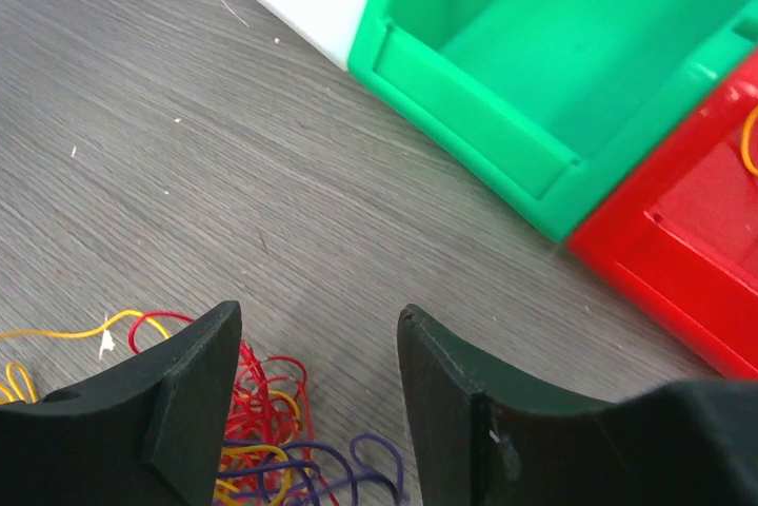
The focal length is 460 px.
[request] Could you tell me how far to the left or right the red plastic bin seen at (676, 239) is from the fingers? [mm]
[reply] right 111
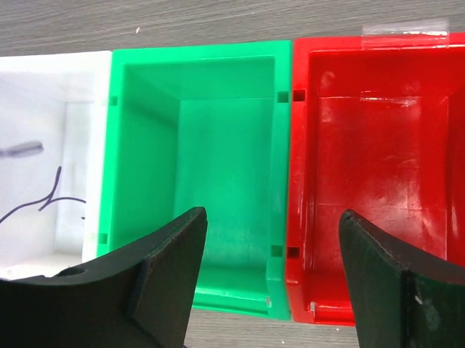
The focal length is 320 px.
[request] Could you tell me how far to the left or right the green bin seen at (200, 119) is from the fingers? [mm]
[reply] left 63
